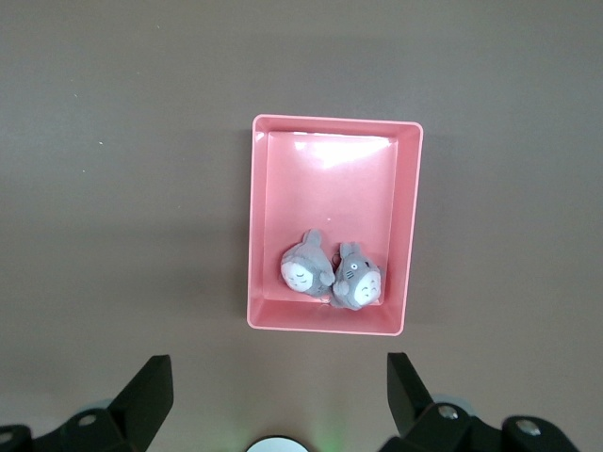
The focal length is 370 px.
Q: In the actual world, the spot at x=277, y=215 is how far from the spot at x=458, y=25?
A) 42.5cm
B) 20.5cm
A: A
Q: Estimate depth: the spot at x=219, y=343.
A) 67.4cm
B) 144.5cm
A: A
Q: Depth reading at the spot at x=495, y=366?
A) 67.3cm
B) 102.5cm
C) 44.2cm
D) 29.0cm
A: A
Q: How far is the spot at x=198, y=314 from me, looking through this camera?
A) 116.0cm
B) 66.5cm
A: B
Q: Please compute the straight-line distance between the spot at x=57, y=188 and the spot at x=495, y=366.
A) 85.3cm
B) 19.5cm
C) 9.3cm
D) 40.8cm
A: A
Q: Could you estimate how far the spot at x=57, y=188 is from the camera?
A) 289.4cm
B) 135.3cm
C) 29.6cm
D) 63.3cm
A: D
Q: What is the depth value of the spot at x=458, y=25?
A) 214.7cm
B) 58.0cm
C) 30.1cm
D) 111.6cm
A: B
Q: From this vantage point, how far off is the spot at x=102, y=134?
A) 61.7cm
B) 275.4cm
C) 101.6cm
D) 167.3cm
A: A
